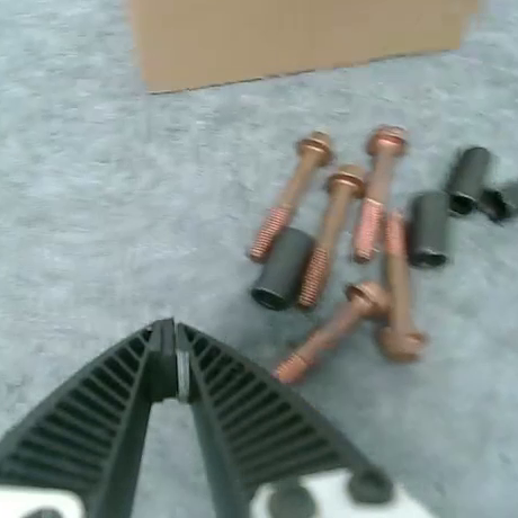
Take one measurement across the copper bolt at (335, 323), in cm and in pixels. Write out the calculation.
Physical size ≈ 5.5 cm
Endpoints: (276, 368), (383, 288)
Size in the image = sqrt((383 - 276)^2 + (368 - 288)^2) = 134 px
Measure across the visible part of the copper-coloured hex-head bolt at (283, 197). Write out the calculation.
Physical size ≈ 6.4 cm
Endpoints: (253, 242), (326, 135)
Size in the image = sqrt((326 - 253)^2 + (242 - 135)^2) = 130 px
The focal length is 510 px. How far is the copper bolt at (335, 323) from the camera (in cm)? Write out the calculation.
Distance = focal length * physical size / size in the image = 510 * 5.5 / 134 = 20.9 cm
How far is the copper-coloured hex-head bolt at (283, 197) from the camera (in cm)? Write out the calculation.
Distance = focal length * physical size / size in the image = 510 * 6.4 / 130 = 25.1 cm
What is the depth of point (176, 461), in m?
0.194
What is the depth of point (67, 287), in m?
0.229
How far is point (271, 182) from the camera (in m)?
0.257
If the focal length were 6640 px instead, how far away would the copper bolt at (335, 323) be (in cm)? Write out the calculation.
Distance = focal length * physical size / size in the image = 6640 * 5.5 / 134 = 272.5 cm
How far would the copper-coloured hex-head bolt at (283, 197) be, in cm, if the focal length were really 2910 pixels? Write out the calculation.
Distance = focal length * physical size / size in the image = 2910 * 6.4 / 130 = 143.3 cm
